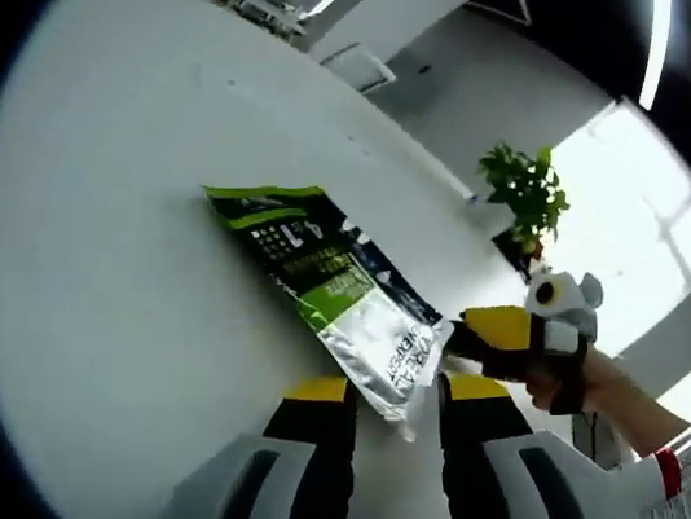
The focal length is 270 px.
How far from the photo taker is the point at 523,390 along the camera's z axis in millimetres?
270

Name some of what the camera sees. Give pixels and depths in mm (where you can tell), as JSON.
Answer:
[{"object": "pouch", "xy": [334, 282], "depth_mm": 141}, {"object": "table", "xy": [101, 237]}]

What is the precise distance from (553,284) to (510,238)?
80.5 centimetres

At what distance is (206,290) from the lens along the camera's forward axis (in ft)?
0.338

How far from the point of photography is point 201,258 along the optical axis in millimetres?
110

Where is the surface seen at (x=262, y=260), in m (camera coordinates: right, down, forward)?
(-0.039, 0.001, 0.122)

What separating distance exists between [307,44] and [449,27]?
1.636 m

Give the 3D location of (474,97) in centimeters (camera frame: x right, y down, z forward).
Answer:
(113.5, -151.0, 200.5)

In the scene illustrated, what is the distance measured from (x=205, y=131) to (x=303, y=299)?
13.8 centimetres

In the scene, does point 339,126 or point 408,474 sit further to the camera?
point 339,126

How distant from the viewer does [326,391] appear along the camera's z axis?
0.092 m

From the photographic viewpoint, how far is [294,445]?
0.200ft

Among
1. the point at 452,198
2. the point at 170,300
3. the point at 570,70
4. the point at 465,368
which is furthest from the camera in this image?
the point at 570,70

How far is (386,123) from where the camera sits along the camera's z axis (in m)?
0.792

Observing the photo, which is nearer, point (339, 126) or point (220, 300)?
point (220, 300)

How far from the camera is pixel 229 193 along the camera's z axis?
135 mm

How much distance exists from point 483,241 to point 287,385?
739 millimetres

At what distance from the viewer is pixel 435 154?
2.262 meters
